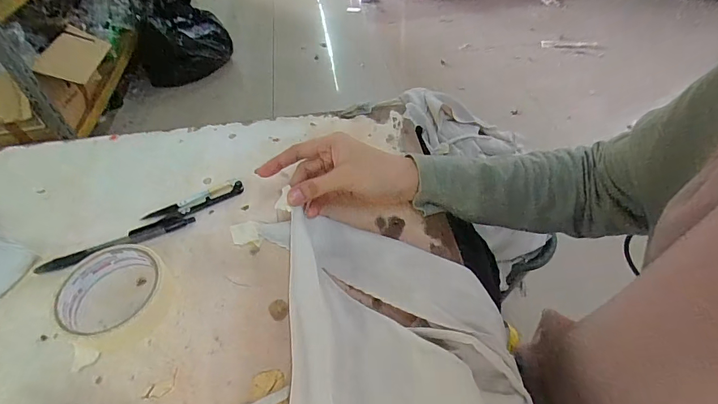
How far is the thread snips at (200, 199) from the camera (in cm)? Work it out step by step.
Opposite edges: (142, 220), (240, 181)
Physical size ~ 11.1 cm
Size in pixels = sqrt((240 - 142)**2 + (220 - 181)**2) = 105 px
Focal length ~ 390 px
Depth = focal length * physical size / size in pixels = 390 * 11.1 / 105 = 41.2 cm
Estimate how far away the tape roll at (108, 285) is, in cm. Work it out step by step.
Opposite edges: (148, 249), (65, 332)
Physical size ~ 10.0 cm
Size in pixels = sqrt((148 - 65)**2 + (332 - 249)**2) = 117 px
Depth = focal length * physical size / size in pixels = 390 * 10.0 / 117 = 33.3 cm
